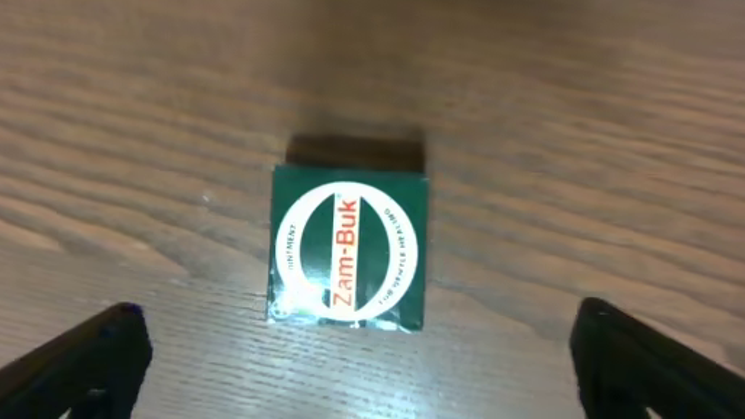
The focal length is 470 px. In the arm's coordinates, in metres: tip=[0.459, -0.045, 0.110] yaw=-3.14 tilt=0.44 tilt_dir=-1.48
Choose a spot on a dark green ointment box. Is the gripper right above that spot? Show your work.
Dark green ointment box: pixel (347, 274)
Going straight down, the gripper lands at: (355, 241)
Gap right in the image: about -0.003 m
Gap up in the image: about -0.014 m
Image right, in the arm's axes = (cos(yaw), sin(yaw)) = (cos(-3.14), sin(-3.14)) = (-1.000, -0.002)
Image up, in the arm's axes = (-sin(yaw), cos(yaw)) = (0.002, -1.000)
Move = gap right * image right + gap up * image up = -0.003 * (-1.000, -0.002) + (-0.014) * (0.002, -1.000) = (0.003, 0.014) m
Target = tip + move = (0.459, -0.045) + (0.003, 0.014) = (0.462, -0.031) m
Length of the move = sqrt(0.003^2 + 0.014^2) = 0.014 m
Lined up (within 0.02 m)? 0.014 < 0.02, so yes
